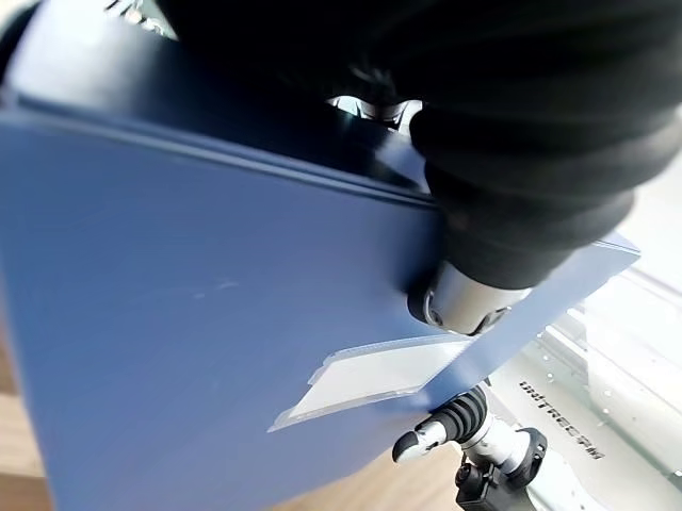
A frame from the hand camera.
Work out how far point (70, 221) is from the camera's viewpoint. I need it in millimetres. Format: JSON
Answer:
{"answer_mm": 70}
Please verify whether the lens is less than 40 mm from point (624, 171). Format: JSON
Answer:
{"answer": false}
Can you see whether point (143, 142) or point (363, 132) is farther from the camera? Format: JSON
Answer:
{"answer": "point (363, 132)"}
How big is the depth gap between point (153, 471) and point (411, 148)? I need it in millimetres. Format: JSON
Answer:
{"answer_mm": 48}
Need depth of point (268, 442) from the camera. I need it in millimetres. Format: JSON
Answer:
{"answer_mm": 182}
